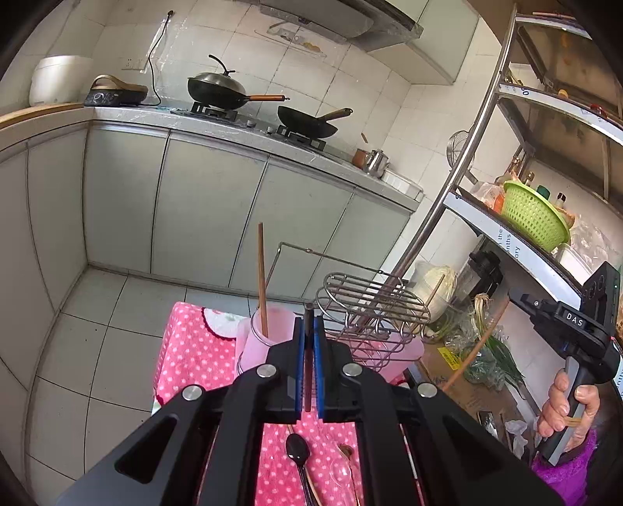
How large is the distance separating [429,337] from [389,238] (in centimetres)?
70.3

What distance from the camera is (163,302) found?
0.943 metres

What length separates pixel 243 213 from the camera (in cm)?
92.8

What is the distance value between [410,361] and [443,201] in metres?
0.443

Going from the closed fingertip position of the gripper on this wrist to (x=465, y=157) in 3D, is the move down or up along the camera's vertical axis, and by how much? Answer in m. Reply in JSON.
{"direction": "up", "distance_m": 0.319}

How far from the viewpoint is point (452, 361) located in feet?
1.873

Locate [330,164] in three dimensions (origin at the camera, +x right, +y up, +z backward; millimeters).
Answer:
(83, 392, -891)

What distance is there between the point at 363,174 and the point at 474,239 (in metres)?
0.558

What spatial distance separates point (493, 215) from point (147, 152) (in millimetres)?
1080

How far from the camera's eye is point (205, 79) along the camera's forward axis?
719 millimetres

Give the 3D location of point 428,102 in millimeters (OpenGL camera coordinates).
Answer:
(721, 978, -1078)

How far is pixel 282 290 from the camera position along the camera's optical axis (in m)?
1.237

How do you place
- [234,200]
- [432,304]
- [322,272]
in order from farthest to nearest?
1. [322,272]
2. [234,200]
3. [432,304]

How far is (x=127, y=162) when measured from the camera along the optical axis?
2.124 feet

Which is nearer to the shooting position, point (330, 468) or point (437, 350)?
point (330, 468)

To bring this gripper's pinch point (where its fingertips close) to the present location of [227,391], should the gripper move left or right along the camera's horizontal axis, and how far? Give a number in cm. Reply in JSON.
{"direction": "left", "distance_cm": 2.8}

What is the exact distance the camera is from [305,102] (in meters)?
1.180

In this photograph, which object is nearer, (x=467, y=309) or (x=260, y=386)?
(x=260, y=386)

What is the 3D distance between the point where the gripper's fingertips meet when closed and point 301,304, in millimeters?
1235

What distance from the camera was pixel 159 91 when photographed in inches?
34.48

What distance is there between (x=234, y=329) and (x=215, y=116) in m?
0.935

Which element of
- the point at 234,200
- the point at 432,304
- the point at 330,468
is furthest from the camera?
the point at 234,200

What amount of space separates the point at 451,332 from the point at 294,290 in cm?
82.6

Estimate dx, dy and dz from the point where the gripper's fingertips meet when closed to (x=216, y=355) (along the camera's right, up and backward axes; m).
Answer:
(-0.159, -0.122, -0.240)

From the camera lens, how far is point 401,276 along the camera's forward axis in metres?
0.677

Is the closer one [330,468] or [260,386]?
[260,386]

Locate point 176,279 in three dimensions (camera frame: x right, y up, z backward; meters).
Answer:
(-0.633, -0.074, -1.021)
